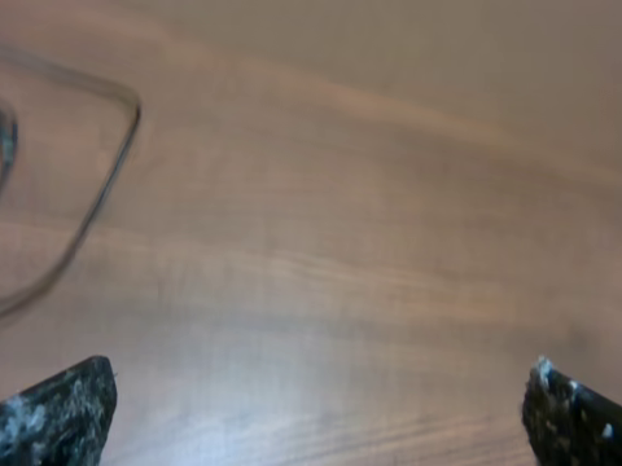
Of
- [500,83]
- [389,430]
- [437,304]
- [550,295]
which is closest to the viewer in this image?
[389,430]

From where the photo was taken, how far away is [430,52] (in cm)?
68.1

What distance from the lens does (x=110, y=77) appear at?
20.31 inches

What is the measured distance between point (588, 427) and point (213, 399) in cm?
32.3

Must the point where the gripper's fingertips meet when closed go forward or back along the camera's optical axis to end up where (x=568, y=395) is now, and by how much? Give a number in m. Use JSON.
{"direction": "back", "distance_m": 0.019}

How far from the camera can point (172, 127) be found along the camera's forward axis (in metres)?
0.505

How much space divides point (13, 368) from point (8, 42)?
0.388 m

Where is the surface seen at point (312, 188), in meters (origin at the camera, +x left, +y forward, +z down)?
(-0.003, 0.528, -0.056)

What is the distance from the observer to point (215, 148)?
510 mm

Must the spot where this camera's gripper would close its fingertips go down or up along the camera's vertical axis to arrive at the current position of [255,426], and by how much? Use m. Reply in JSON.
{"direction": "down", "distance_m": 0.126}

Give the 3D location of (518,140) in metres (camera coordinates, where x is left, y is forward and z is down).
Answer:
(-0.407, 0.806, -0.181)

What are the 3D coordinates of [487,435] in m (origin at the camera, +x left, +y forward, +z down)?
(-0.179, 0.415, 0.205)

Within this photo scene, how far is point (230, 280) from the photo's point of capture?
0.416 metres

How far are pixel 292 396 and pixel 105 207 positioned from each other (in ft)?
0.827

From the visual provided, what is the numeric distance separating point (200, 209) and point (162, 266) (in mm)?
80

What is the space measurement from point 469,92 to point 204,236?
56.4 cm

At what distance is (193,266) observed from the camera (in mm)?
412

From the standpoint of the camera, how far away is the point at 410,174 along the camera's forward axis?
617mm

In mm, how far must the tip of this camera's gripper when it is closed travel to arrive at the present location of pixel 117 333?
307

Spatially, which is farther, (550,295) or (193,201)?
(550,295)

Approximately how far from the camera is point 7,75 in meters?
0.464

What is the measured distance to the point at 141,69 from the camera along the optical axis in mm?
543

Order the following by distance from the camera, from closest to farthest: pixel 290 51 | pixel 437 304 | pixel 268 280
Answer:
pixel 268 280 → pixel 437 304 → pixel 290 51

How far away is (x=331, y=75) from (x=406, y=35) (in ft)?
0.436

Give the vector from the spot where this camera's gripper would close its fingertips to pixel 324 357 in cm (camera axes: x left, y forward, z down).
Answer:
(-1.1, 30.8, 8.6)

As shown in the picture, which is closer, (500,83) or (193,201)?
(193,201)

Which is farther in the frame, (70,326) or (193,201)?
(193,201)
